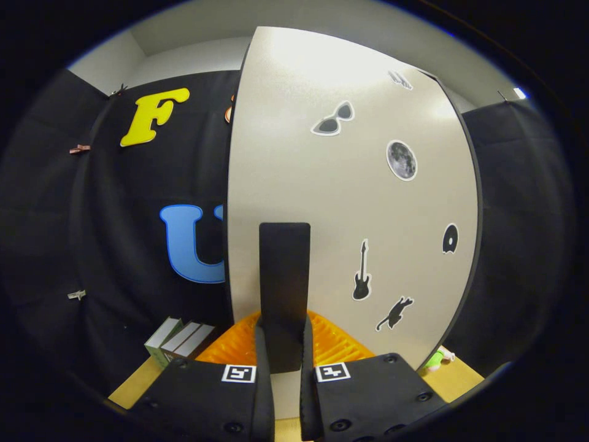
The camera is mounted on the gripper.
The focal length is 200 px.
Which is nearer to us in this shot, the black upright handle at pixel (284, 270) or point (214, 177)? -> the black upright handle at pixel (284, 270)
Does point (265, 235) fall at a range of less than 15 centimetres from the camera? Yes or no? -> yes
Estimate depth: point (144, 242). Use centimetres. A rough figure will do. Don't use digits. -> fifty-two centimetres
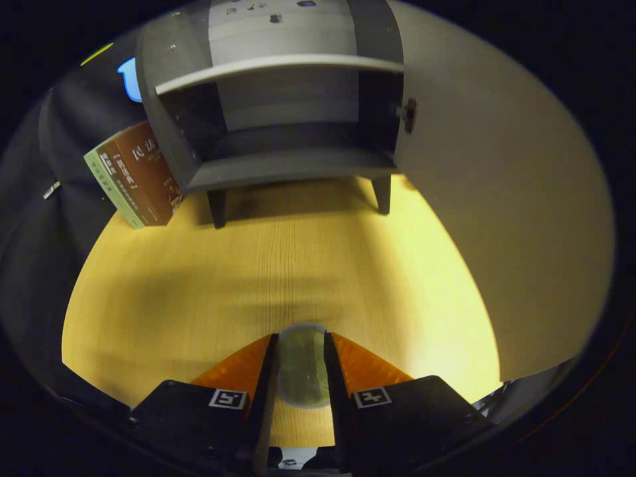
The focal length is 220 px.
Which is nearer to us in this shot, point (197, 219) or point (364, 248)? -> point (364, 248)
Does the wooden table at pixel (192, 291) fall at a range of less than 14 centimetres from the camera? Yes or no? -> no
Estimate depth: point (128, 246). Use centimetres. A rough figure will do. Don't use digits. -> thirty-four centimetres
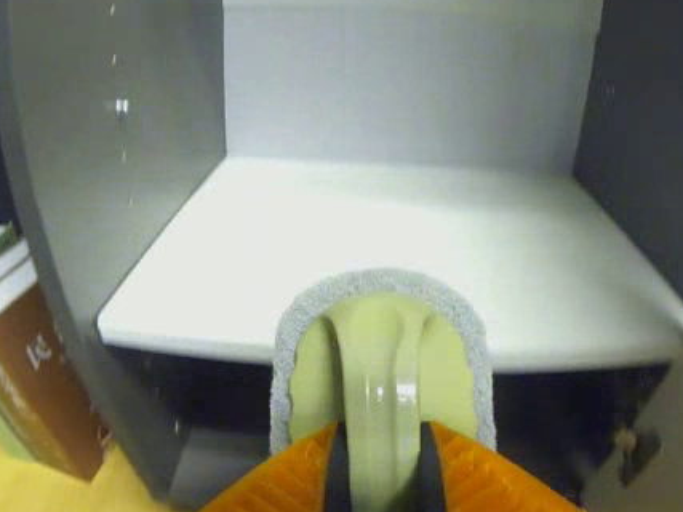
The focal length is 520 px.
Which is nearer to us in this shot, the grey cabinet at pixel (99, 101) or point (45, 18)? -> point (45, 18)
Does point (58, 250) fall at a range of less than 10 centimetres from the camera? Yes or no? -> no
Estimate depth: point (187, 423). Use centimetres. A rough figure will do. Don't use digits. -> forty-one centimetres
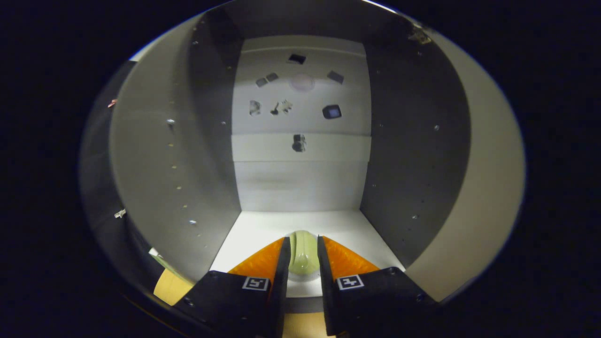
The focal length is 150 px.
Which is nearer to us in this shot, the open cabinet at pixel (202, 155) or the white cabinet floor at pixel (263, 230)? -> the open cabinet
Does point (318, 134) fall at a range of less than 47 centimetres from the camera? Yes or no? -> yes
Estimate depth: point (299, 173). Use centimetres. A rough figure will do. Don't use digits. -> thirty-seven centimetres
